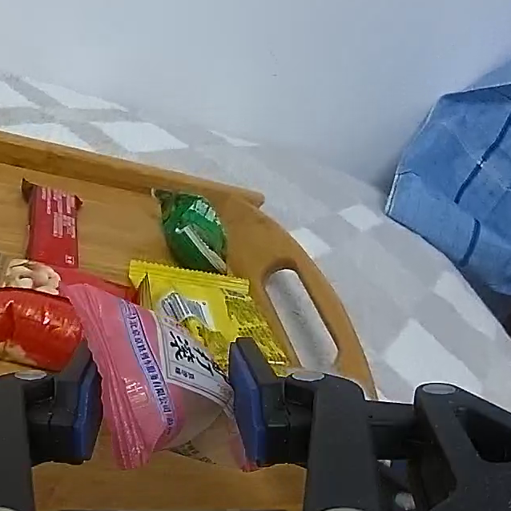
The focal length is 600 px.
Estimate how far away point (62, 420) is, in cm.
9.8
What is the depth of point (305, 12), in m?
0.614
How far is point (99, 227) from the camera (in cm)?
34.7
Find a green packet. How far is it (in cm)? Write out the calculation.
Position in the image: (191, 223)
Edges: (184, 193), (203, 271)
Apparent size = √((203 - 184)² + (271 - 193)²) = 80 px
Physical size ≈ 4.6 cm
Depth = focal length × physical size / apparent size = 600 × 4.6 / 80 = 34.5 cm
